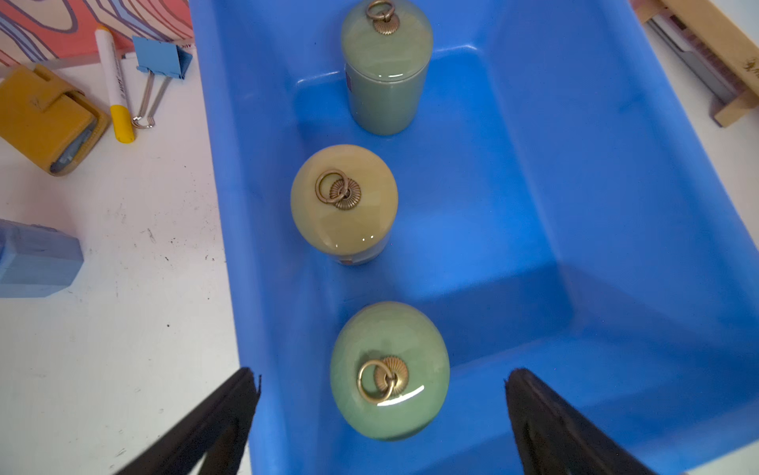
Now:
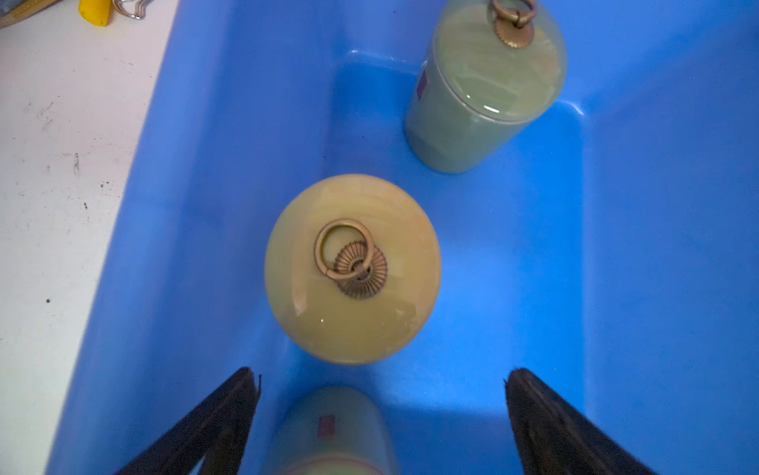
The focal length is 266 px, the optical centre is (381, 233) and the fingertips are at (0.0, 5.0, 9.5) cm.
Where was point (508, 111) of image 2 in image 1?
[408, 71]
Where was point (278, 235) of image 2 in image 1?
[294, 197]
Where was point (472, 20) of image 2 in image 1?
[360, 30]
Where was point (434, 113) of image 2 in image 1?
[364, 96]
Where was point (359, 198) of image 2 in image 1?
[331, 157]
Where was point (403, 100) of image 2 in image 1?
[345, 97]
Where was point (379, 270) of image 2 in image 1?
[355, 189]
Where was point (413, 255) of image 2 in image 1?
[373, 176]
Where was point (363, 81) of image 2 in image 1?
[313, 96]
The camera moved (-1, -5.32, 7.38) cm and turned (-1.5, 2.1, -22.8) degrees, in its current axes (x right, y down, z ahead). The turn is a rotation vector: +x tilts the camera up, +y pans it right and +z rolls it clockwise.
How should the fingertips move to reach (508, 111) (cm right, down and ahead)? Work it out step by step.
In image 1: (408, 71)
Lens distortion: small, but non-square pixels can throw off triangulation
Depth by eye ≈ 14.5 cm
Right of the camera ≈ 7.0 cm
Down from the camera ≈ -6.2 cm
From the fingertips = (right, down, depth) - fingertips = (7.0, -6.2, 14.5) - (0.0, 5.0, 9.5) = (7.0, -11.2, 5.0) cm
Between the fingers? no
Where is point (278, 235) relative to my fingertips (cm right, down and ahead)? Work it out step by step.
In image 1: (294, 197)
Lens distortion: small
Corrected for the turn = (294, 197) rotated by (1.5, -2.1, 22.8) degrees = (305, 156)
Disparity in y = 156 - 235 = -79 px
Pixels from centre = 156 - 233 = -77 px
Depth = (focal length * move down - pixels from centre * move ahead) / disparity = (266 * (-5.32) - (-77) * 7.38) / (-79) = (-1415.12 - (-568.26)) / (-79) = -846.86 / (-79) = 10.7 cm
Right of the camera = (x - centre x) * depth / focal length = (278 - 381) * 10.7 / 266 = -4.1 cm
Down from the camera = (y - centre y) * depth / focal length = (235 - 233) * 10.7 / 266 = 0.1 cm
From the fingertips = (right, down, depth) - fingertips = (-4.1, 0.1, 10.7) - (0.0, 5.0, 9.5) = (-4.1, -4.9, 1.2) cm
Between the fingers? no
